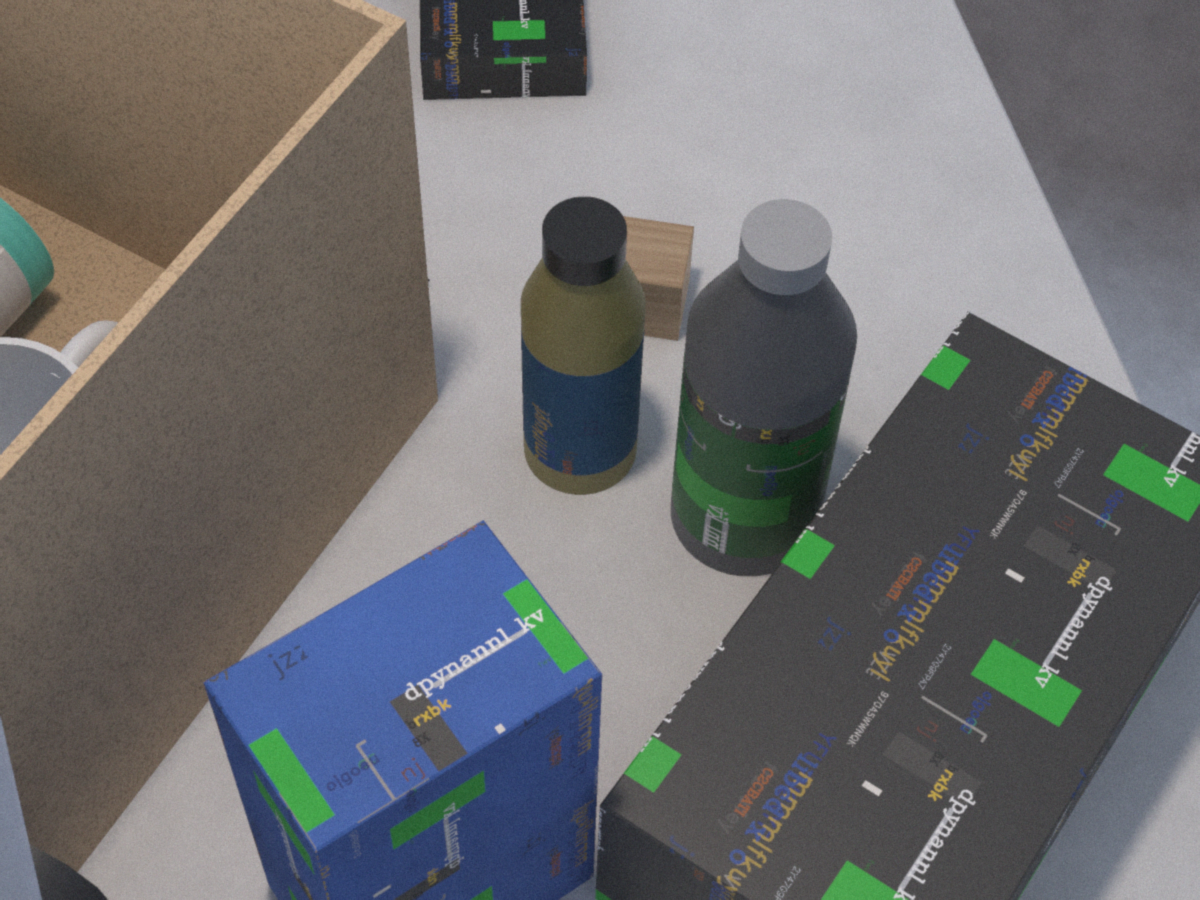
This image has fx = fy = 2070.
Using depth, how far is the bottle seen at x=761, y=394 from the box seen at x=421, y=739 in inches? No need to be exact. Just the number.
7
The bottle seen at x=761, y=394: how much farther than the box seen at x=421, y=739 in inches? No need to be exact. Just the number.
4
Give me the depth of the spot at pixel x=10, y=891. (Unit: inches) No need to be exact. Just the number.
21
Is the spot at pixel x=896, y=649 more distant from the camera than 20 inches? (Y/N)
Y
